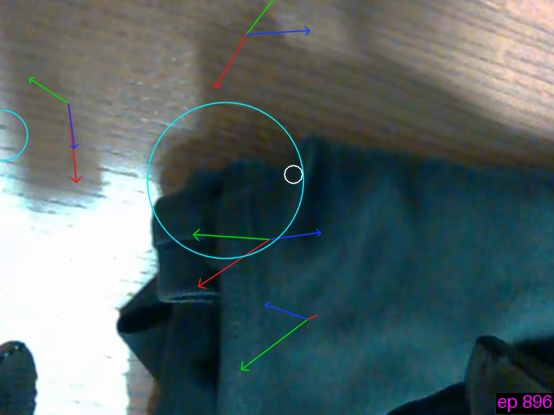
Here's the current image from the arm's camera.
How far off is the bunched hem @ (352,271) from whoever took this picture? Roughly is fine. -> 14 cm
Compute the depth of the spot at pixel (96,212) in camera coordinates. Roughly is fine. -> 14 cm
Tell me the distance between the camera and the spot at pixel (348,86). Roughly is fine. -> 15 cm
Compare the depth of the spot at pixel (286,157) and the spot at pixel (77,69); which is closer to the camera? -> the spot at pixel (77,69)
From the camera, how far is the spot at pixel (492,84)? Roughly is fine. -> 16 cm
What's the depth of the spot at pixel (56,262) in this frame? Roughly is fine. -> 14 cm
